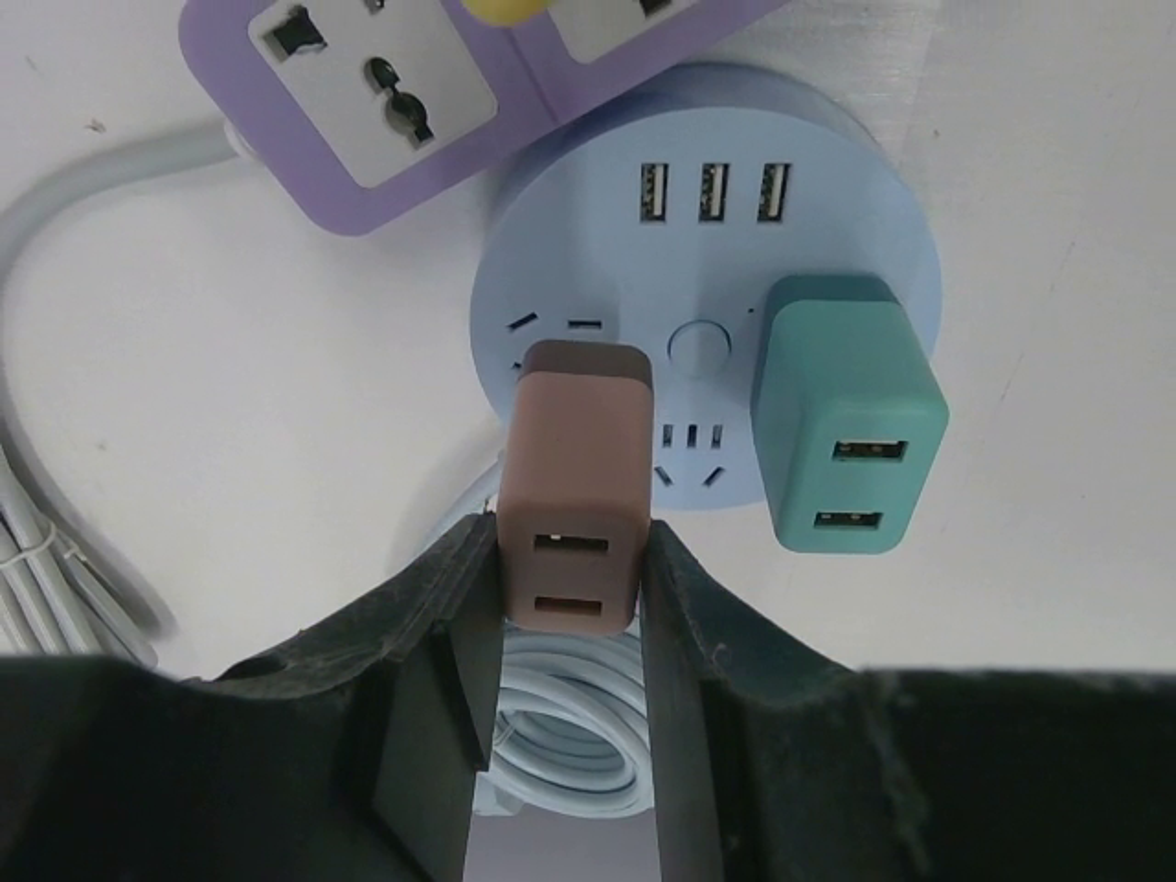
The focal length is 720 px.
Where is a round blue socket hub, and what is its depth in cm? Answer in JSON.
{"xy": [651, 225], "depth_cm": 15.0}
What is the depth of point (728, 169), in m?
0.143
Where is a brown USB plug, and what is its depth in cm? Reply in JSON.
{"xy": [574, 497], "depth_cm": 12.0}
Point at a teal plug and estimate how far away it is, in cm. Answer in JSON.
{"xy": [848, 405], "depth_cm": 12.3}
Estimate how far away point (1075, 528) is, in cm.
24.6
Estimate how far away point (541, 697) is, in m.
0.253
